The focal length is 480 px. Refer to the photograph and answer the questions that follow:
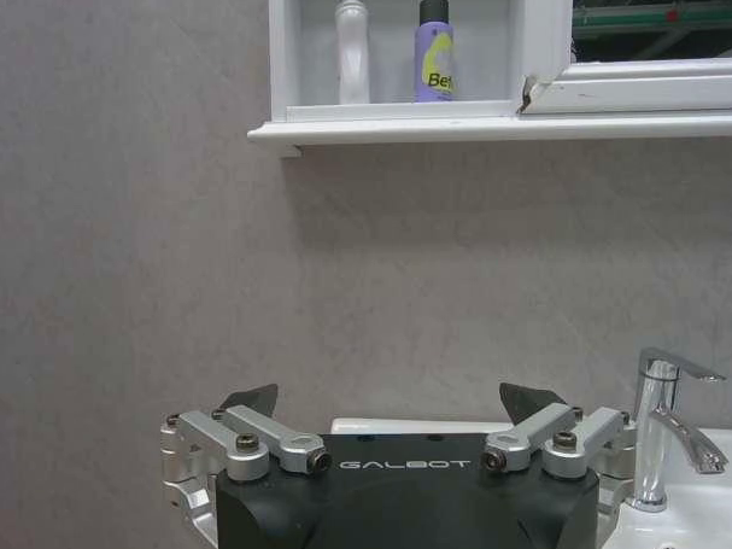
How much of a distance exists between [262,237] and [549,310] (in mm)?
399

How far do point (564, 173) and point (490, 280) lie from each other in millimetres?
166

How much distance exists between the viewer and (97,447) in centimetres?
71.5

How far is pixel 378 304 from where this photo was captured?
647mm

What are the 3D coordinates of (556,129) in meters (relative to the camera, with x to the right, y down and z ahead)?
(0.197, -0.150, 0.491)

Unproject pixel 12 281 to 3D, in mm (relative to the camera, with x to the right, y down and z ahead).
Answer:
(-527, 11, 697)

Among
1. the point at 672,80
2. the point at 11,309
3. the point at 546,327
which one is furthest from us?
the point at 11,309

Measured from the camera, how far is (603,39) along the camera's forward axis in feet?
1.75

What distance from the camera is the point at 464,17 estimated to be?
606 millimetres

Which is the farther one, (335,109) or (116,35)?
(116,35)

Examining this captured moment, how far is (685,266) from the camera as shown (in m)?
0.60

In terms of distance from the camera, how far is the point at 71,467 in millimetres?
724

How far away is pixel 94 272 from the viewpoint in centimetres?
68.4

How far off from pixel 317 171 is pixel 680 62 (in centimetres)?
42.1

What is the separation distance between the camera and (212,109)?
2.109ft

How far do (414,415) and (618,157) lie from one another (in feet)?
1.41

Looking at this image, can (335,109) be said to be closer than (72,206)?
Yes

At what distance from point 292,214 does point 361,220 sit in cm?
9.4

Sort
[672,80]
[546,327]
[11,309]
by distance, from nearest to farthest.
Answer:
[672,80], [546,327], [11,309]

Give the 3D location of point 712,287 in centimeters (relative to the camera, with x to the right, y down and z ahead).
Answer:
(44.4, 1.7, 60.1)

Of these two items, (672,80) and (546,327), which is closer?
(672,80)

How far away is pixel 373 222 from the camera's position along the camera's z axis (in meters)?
0.64

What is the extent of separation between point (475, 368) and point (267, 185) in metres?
0.38
